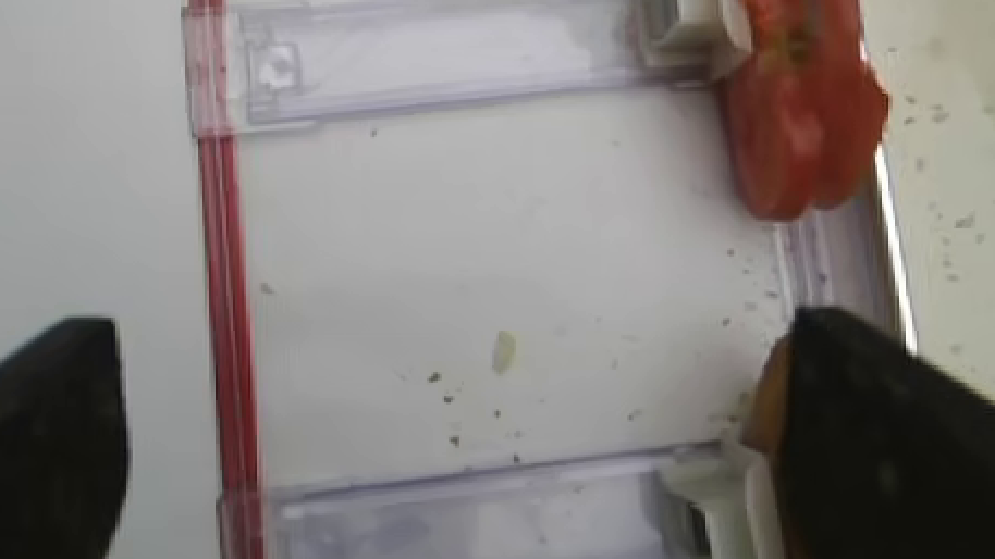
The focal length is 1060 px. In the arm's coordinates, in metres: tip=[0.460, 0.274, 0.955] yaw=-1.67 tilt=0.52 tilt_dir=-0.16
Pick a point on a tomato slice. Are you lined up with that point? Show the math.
Tomato slice: pixel (806, 105)
Spot straight below the gripper: (423, 333)
Error right in the image ≈ 0.094 m
Error up in the image ≈ 0.057 m
Image right, in the arm's axes = (cos(yaw), sin(yaw)) = (cos(-1.67), sin(-1.67)) = (-0.099, -0.995)
Image up, in the arm's axes = (-sin(yaw), cos(yaw)) = (0.995, -0.099)
Move = error right * image right + error up * image up = 0.094 * (-0.099, -0.995) + 0.057 * (0.995, -0.099) = (0.047, -0.099) m
New position = tip + move = (0.460, 0.274) + (0.047, -0.099) = (0.507, 0.175) m
Length of the move = sqrt(0.047^2 + (-0.099)^2) = 0.110 m
Lined up (within 0.02 m)? 0.110 >= 0.02, so no
